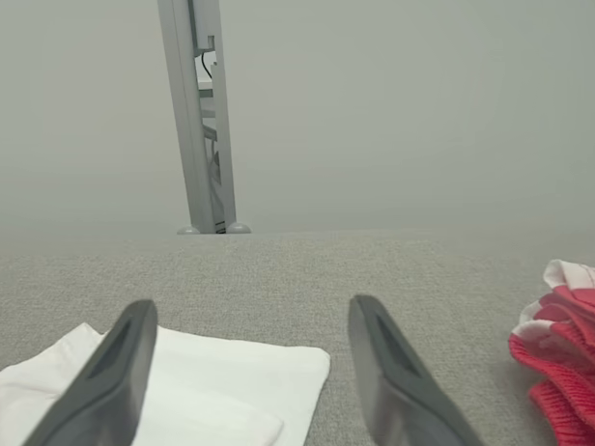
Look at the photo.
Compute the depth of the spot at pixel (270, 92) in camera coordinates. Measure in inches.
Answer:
24.9 in
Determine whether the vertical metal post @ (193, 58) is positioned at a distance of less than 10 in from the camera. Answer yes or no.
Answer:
no
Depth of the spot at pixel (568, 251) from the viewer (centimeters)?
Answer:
37.7 cm
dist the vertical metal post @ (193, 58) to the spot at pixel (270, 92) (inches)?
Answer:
4.2 in
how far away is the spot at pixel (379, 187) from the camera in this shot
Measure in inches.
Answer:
27.1 in
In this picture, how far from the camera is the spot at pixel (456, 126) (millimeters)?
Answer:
653 mm
